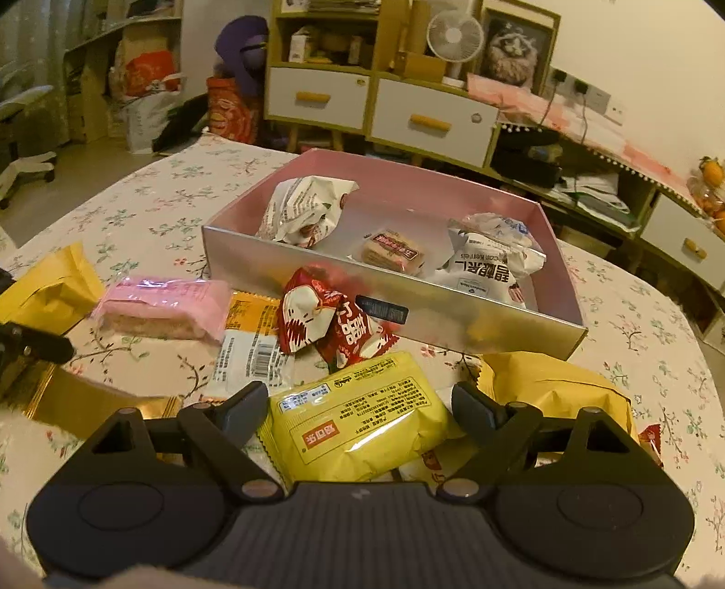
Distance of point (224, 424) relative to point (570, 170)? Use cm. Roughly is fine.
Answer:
113 centimeters
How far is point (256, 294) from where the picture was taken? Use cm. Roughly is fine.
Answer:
22 centimeters
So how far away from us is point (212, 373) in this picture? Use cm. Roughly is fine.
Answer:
18 centimeters
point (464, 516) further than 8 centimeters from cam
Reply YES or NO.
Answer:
NO
